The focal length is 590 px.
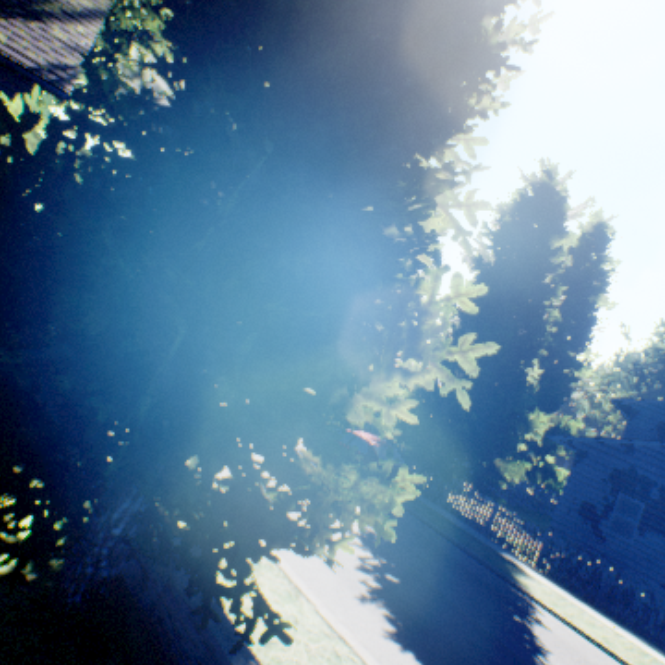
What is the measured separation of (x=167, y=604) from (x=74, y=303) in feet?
12.8

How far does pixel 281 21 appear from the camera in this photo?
22.3 feet

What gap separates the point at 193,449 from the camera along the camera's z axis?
19.0 feet

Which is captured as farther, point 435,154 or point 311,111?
point 435,154

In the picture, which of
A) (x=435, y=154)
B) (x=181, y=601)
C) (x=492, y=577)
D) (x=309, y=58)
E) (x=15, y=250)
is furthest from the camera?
(x=492, y=577)

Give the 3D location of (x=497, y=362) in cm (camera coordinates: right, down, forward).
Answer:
(723, 126, 2517)

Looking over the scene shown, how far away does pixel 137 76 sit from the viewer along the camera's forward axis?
8022 mm

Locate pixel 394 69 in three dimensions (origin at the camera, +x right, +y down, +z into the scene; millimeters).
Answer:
(793, -3395, 7192)

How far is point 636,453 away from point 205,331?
2136 centimetres

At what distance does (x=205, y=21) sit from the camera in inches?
264

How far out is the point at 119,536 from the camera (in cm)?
798

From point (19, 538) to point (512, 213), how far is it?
72.6 ft

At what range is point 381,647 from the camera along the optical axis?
10.3 m

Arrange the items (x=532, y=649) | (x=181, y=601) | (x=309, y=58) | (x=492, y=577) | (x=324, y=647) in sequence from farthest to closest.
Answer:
1. (x=492, y=577)
2. (x=532, y=649)
3. (x=324, y=647)
4. (x=181, y=601)
5. (x=309, y=58)

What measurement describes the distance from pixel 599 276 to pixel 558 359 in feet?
28.7

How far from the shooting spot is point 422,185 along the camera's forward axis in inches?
257

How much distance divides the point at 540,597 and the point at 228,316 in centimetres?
1431

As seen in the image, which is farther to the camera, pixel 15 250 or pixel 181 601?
pixel 181 601

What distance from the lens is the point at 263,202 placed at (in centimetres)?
688

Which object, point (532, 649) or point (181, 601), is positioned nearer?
point (181, 601)

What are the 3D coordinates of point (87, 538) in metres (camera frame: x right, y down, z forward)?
(-2.76, 2.32, 7.98)

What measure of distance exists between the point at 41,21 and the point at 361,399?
14650 millimetres

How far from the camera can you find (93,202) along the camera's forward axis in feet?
20.5
